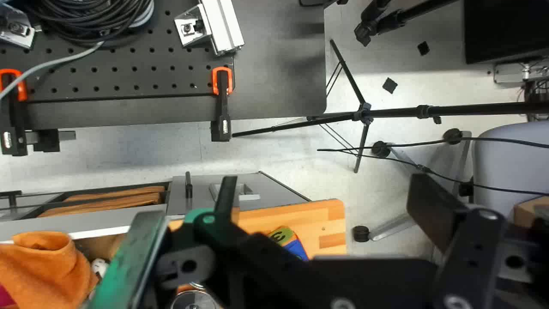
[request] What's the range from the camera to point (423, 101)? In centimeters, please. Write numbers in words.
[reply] one hundred forty-eight centimetres
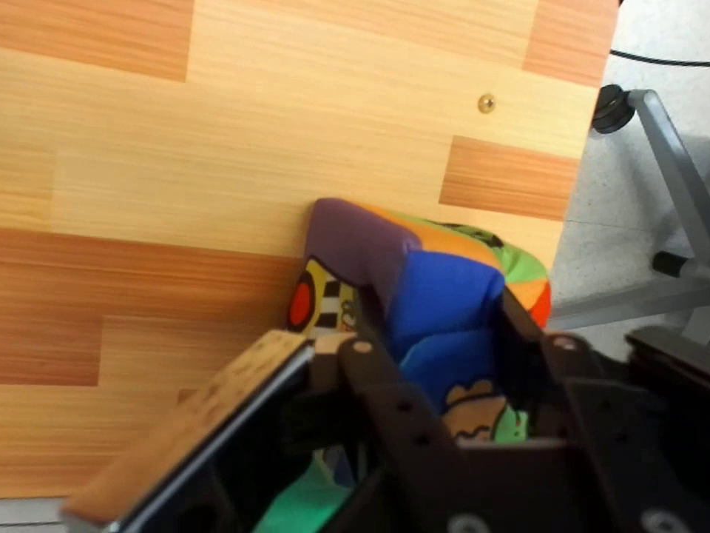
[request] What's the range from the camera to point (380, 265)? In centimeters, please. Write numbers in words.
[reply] sixteen centimetres
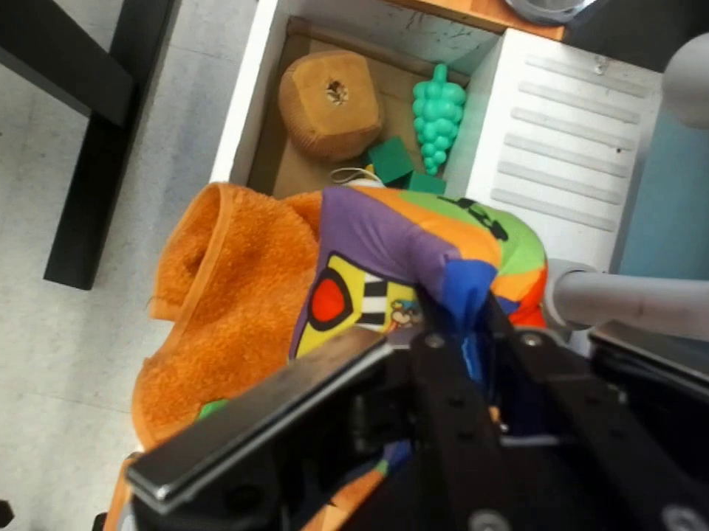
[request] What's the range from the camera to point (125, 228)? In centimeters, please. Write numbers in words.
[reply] eighty-eight centimetres
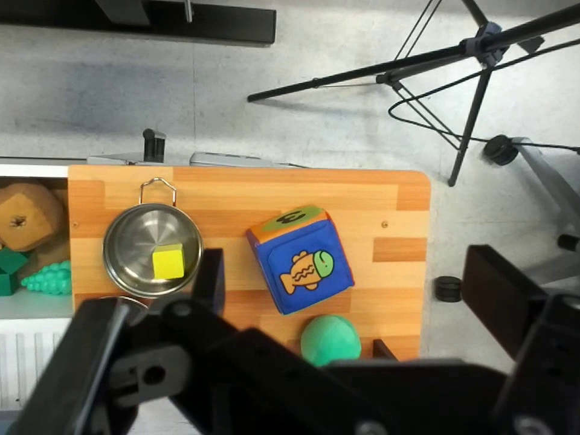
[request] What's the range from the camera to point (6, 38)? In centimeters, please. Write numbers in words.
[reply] ninety-two centimetres
